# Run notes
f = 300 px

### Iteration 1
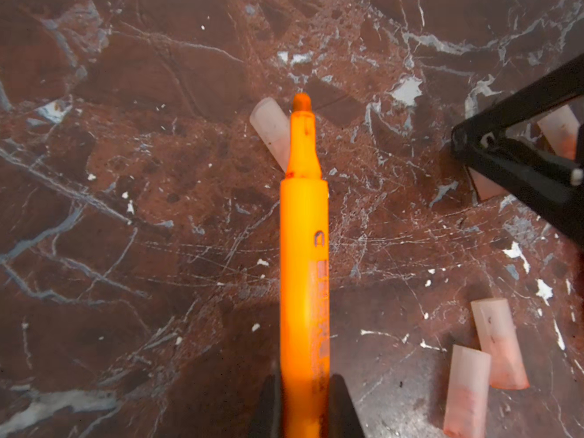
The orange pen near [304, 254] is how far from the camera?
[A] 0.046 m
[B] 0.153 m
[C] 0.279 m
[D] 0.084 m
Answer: D
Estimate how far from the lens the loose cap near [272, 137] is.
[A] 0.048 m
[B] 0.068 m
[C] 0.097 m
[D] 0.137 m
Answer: D
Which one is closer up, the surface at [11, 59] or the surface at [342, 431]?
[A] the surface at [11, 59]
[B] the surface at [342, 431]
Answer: B

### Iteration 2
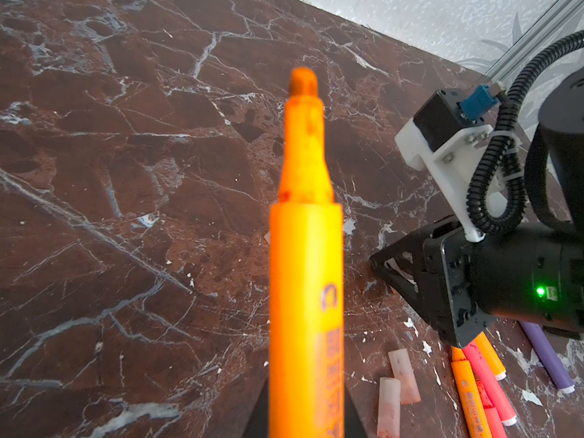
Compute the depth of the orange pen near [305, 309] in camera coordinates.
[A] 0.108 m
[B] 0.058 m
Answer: B

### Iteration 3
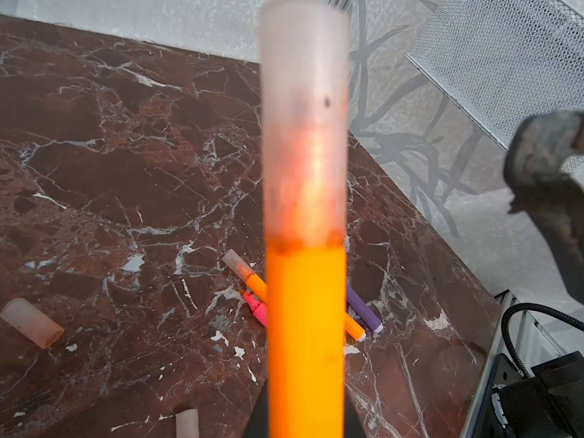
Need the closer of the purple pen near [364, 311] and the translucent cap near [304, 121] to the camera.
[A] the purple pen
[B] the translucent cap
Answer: B

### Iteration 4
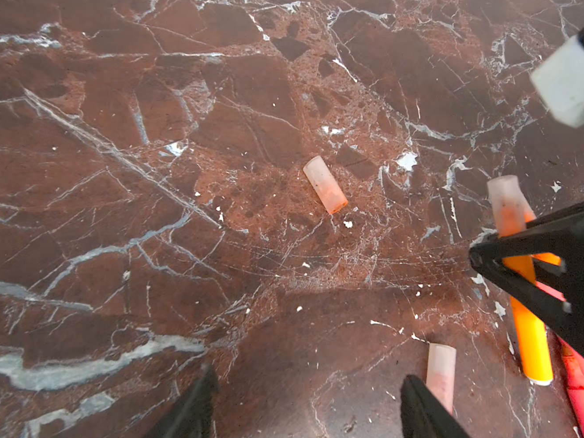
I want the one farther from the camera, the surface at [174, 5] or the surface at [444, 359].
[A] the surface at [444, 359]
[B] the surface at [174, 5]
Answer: B
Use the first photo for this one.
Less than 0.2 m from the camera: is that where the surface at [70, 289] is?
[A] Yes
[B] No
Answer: A
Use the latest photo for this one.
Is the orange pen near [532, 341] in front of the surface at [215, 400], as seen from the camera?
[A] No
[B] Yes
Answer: A
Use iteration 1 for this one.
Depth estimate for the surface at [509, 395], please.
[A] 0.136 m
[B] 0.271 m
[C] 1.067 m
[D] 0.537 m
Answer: A
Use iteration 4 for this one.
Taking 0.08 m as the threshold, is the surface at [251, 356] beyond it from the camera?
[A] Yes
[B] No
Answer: A
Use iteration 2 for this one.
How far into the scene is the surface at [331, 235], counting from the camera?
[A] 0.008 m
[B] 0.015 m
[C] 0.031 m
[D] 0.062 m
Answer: D
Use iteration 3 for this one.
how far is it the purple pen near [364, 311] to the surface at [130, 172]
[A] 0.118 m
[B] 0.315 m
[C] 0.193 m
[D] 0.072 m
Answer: B
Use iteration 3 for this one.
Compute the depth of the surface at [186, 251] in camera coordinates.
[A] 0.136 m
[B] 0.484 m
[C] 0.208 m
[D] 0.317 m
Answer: D
